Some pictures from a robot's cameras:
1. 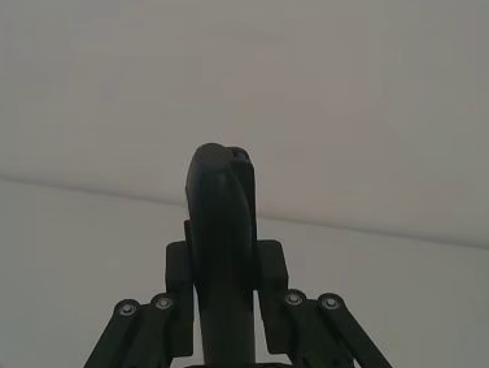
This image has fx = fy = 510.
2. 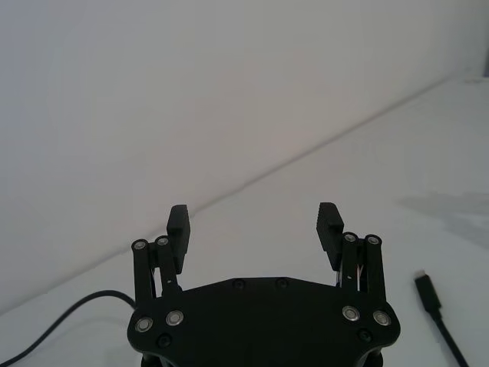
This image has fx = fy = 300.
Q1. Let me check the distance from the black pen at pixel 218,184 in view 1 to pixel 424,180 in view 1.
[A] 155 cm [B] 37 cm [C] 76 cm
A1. B

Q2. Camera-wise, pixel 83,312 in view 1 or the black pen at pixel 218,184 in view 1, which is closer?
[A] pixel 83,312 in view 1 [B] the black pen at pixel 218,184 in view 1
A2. B

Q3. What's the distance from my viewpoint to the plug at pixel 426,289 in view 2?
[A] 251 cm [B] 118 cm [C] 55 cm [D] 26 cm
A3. D

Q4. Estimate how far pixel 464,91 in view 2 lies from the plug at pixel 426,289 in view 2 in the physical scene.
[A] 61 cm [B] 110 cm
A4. A

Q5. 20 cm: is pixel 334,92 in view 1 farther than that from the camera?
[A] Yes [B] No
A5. A

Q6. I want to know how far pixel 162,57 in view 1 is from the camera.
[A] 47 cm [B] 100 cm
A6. A

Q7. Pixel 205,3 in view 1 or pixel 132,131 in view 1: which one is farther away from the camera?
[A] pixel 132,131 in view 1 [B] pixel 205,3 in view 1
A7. A

